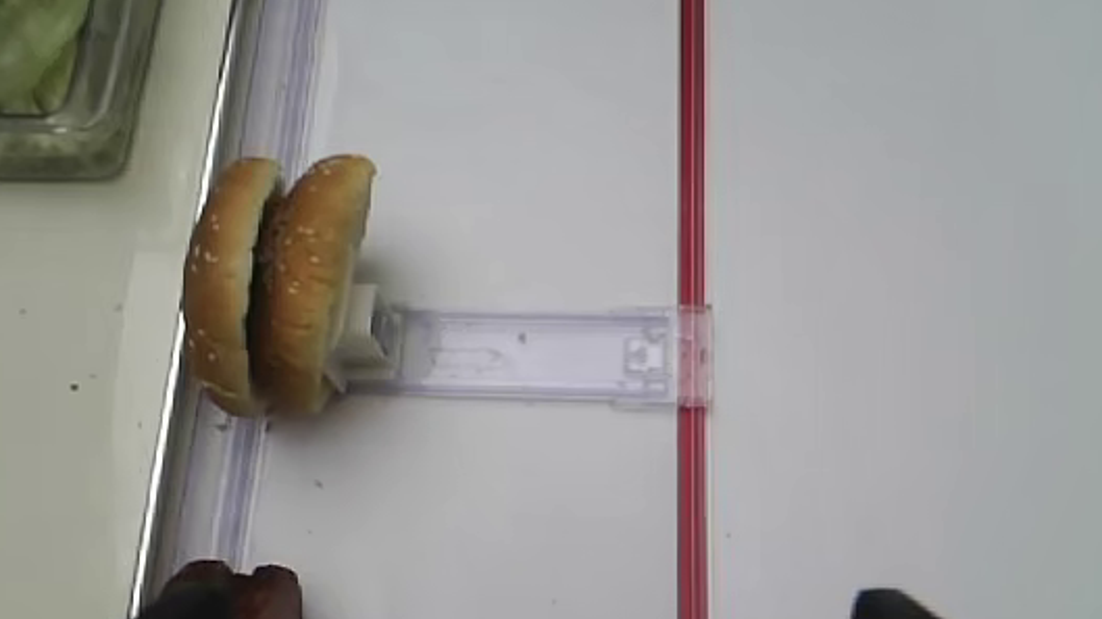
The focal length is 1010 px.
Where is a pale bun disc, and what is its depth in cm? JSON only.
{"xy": [217, 269], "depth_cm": 29.8}
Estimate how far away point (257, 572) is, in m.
0.320
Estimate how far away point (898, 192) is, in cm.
39.1
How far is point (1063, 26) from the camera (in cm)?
40.9
